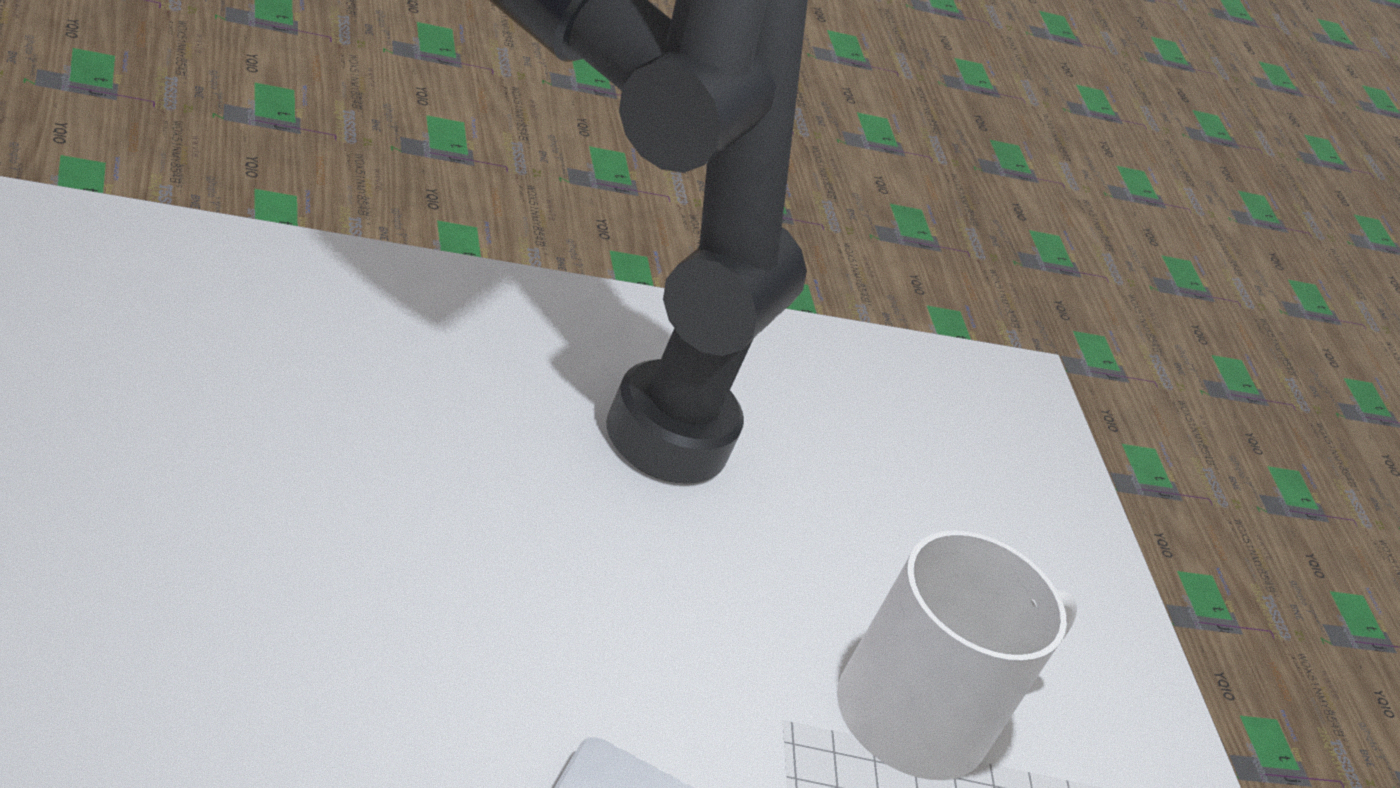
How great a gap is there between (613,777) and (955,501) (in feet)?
1.144

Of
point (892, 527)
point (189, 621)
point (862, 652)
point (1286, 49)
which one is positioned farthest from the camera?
point (1286, 49)

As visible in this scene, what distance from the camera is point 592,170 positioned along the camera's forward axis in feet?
9.133

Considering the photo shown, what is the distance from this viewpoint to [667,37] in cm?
102.4

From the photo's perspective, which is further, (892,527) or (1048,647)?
(892,527)

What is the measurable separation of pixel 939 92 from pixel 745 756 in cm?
235.2

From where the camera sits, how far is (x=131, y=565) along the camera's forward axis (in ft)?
3.281

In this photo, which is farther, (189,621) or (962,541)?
(962,541)

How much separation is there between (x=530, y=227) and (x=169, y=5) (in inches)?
22.75

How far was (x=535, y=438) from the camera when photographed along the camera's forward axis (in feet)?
3.825

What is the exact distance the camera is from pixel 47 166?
2412 millimetres

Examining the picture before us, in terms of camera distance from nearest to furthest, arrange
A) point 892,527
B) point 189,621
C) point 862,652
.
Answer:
point 189,621
point 862,652
point 892,527

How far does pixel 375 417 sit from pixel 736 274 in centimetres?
21.6

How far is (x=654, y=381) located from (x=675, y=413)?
2.3 centimetres

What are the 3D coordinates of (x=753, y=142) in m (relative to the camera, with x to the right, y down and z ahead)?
(0.027, -0.128, 1.060)

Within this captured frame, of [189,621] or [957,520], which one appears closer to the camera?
[189,621]

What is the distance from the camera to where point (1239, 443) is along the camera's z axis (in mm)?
2817

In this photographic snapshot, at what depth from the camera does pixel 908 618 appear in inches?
40.56

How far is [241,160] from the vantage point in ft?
8.345

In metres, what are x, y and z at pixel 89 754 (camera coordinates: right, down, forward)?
(-0.268, 0.158, 0.913)

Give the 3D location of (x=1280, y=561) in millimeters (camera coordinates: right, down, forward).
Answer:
(739, 213, 2647)

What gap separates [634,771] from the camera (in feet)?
3.259

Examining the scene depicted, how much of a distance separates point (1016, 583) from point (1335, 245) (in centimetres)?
243.4
